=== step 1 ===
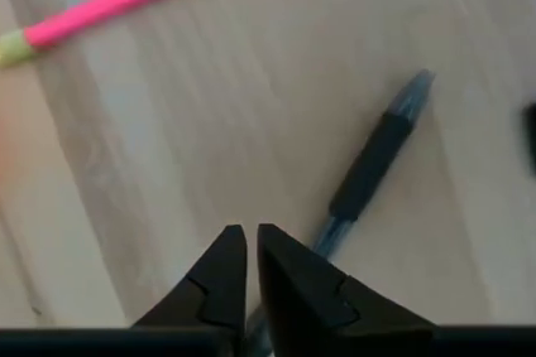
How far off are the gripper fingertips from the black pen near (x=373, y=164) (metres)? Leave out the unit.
0.060
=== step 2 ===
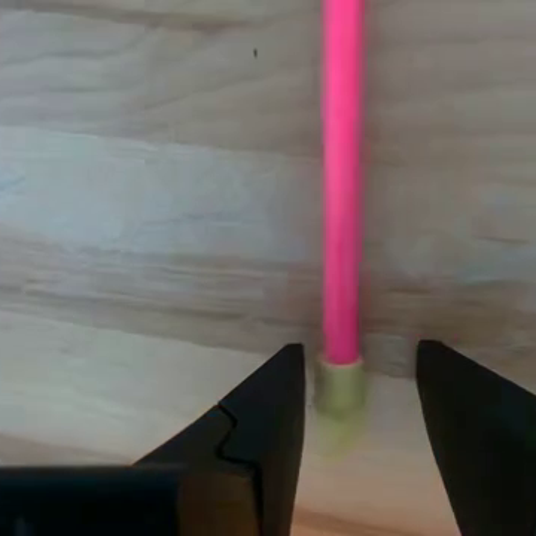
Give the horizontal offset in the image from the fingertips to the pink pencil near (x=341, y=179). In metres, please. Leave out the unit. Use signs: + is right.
-0.005
